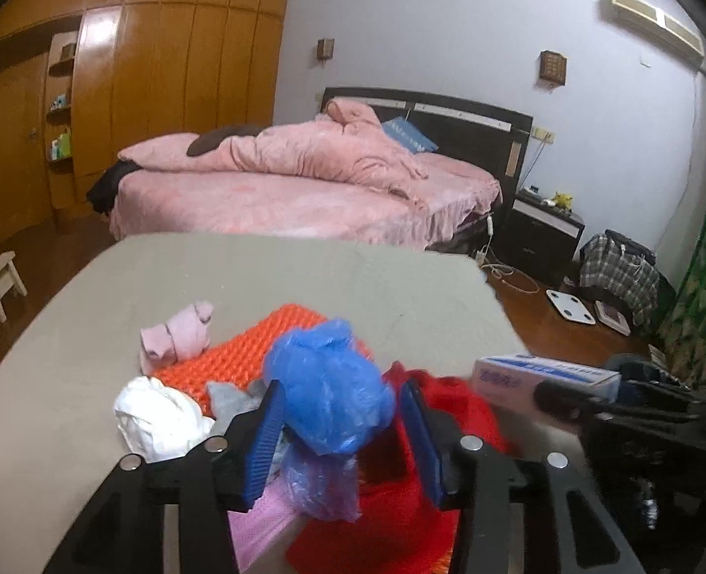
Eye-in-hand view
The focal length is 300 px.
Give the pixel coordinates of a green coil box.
not in the image
Where in the image can you see the orange knitted mat?
[244, 347]
Estimate depth: point [223, 333].
around 24.5 centimetres
Give a pixel on a pink cloth, and its distance along the optical axis in centimeters.
[181, 337], 18.7 centimetres
Tell me the distance from the viewpoint to point [220, 505].
around 5.0 centimetres
